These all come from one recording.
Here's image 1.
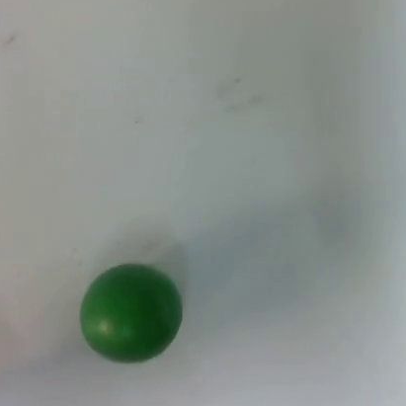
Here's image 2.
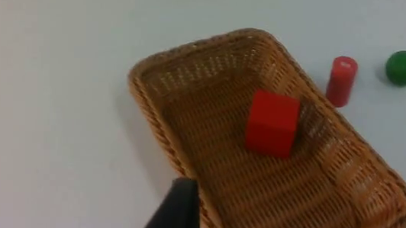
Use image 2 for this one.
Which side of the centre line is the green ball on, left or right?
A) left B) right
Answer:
B
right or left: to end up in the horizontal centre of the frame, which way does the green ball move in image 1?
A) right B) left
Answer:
A
